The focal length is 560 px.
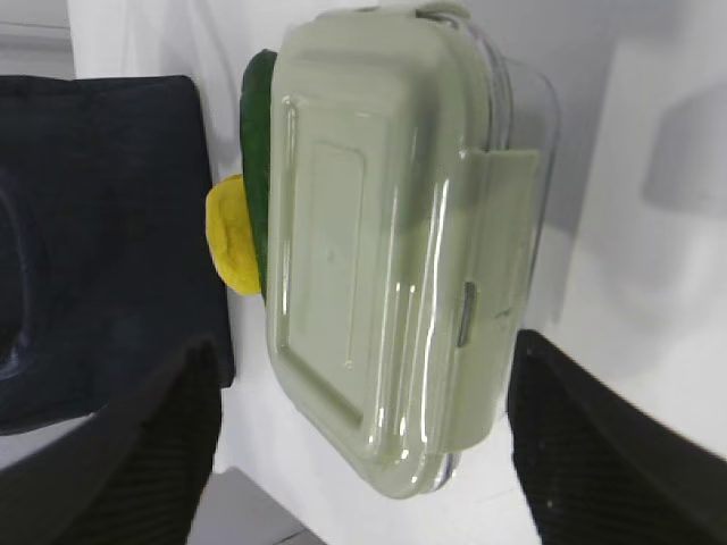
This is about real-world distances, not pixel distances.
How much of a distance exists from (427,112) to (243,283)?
0.644ft

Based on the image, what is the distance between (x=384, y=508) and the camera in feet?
0.912

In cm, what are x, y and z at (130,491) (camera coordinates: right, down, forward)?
(-3.3, 3.3, 7.8)

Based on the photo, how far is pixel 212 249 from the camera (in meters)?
0.311

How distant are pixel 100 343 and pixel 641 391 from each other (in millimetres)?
316

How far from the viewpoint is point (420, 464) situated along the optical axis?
6.16 inches

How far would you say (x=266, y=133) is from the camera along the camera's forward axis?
0.865ft

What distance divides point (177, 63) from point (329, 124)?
13.12 inches

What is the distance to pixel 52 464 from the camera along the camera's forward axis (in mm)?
73

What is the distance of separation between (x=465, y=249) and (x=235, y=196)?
0.637ft

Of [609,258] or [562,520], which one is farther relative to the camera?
[609,258]

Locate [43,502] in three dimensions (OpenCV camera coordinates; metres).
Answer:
(-0.037, 0.028, 0.064)

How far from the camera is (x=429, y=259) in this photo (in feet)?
0.458

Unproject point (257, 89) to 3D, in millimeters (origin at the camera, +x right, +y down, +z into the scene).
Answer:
(-53, -79, 270)

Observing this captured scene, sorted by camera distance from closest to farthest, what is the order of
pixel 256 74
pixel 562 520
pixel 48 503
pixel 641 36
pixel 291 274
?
pixel 48 503
pixel 562 520
pixel 641 36
pixel 291 274
pixel 256 74

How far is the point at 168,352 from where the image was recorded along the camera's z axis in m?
0.383

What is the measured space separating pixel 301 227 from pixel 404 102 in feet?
0.216

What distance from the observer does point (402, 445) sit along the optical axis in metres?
0.159

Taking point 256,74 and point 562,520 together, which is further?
point 256,74

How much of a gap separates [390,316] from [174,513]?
73mm

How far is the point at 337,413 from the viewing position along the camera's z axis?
0.181 m

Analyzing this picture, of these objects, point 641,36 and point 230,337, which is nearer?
point 641,36

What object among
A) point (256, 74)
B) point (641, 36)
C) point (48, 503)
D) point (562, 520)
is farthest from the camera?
point (256, 74)
